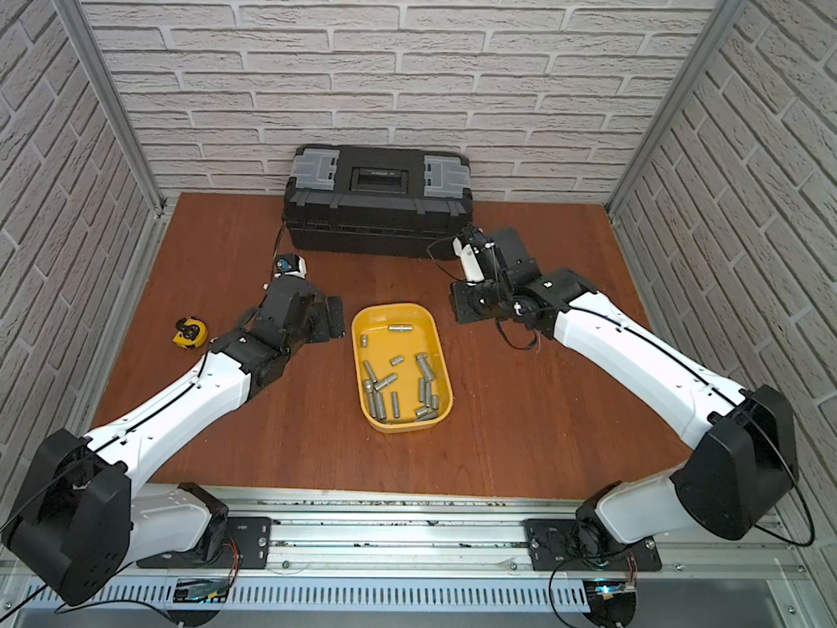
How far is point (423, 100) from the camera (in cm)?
105.1
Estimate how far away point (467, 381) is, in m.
0.938
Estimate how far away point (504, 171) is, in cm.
120.1
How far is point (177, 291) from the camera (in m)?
1.066
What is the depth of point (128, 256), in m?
1.146
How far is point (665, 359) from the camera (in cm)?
49.2
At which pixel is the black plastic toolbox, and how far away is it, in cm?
(347, 200), 100.5 cm
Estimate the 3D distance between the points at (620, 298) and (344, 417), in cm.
66.1
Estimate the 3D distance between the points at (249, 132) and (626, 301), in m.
0.930
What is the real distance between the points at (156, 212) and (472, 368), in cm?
89.1
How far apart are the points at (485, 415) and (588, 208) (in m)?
0.648
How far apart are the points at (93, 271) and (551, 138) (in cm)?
105.3
